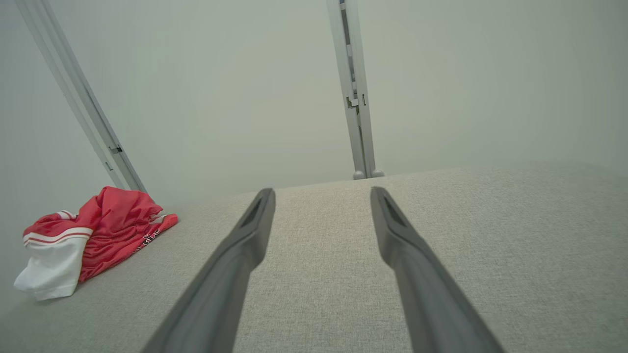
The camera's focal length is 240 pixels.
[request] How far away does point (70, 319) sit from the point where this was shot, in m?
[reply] approx. 0.325 m
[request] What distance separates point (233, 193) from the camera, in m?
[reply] approx. 1.025 m
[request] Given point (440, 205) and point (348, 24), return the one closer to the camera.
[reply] point (440, 205)
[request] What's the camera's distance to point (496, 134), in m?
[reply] approx. 0.719 m
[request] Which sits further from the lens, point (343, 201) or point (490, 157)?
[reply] point (490, 157)
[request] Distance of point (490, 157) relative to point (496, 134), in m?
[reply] approx. 0.075 m
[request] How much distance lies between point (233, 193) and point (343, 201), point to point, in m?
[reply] approx. 0.702 m
